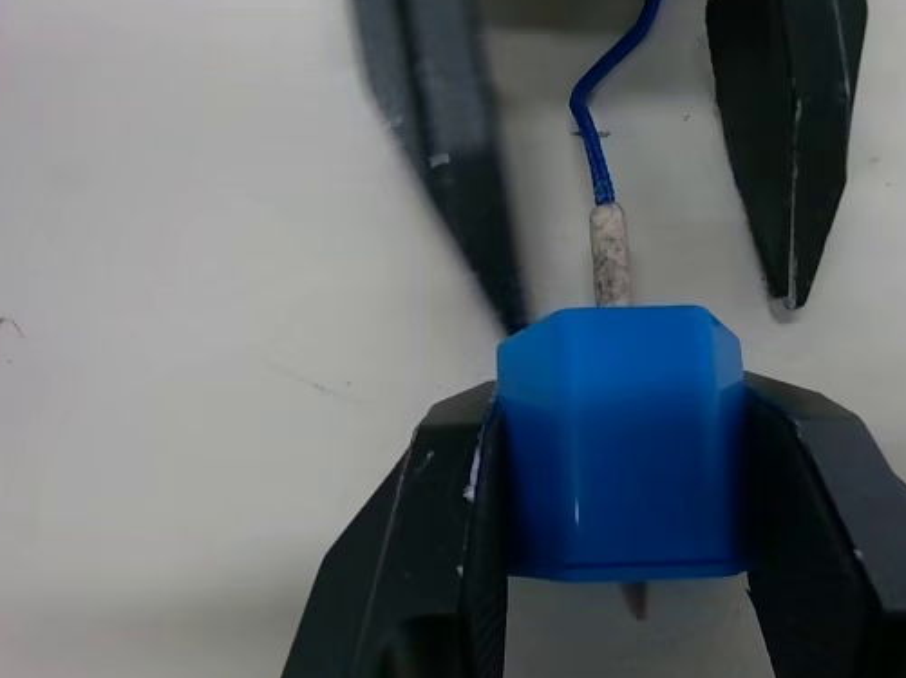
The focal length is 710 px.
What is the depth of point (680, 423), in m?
0.077
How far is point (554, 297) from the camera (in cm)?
10.5
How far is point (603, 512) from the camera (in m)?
0.076
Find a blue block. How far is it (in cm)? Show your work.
Position in the image: (617, 461)
Edges: (618, 308), (625, 581)
Size in the image = √((625 − 618)² + (581 − 308)²) = 273 px
True size ≈ 3.0 cm
Depth = focal length × true size ÷ size in the image = 710 × 3.0 ÷ 273 = 7.8 cm
